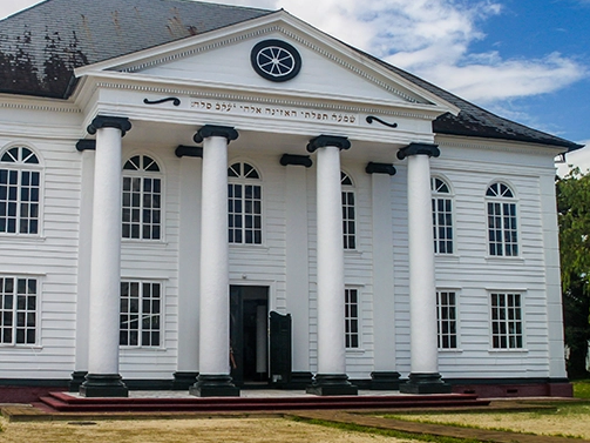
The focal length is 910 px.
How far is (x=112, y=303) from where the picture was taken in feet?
65.2

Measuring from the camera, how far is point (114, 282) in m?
20.0

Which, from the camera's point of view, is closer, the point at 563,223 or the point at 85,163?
the point at 85,163

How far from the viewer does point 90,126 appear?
20.7 metres

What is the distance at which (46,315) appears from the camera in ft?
70.9

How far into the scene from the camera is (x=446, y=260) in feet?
85.8

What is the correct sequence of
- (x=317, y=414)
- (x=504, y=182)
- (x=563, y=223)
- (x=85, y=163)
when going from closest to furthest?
(x=317, y=414) → (x=85, y=163) → (x=504, y=182) → (x=563, y=223)

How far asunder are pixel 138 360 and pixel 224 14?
11.1 metres

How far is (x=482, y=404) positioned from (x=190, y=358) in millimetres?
7058

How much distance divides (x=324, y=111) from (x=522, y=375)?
9.87m

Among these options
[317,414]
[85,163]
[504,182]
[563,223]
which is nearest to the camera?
[317,414]

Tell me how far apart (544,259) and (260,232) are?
8.89 m

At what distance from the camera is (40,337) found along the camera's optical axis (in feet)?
70.5

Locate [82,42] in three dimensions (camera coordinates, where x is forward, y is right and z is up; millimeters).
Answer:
(24191, -5747, 4841)

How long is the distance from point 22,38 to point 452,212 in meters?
12.9

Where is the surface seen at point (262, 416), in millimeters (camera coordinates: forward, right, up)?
(18652, -676, -3945)

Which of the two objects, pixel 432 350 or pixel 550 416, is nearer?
pixel 550 416

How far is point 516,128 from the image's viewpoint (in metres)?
27.8

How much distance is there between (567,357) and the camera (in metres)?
47.0

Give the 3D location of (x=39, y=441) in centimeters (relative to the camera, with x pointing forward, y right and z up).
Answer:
(1297, -369, -317)

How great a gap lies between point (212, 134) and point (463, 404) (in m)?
8.67

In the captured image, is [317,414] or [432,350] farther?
[432,350]

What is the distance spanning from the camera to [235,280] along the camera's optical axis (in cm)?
2359
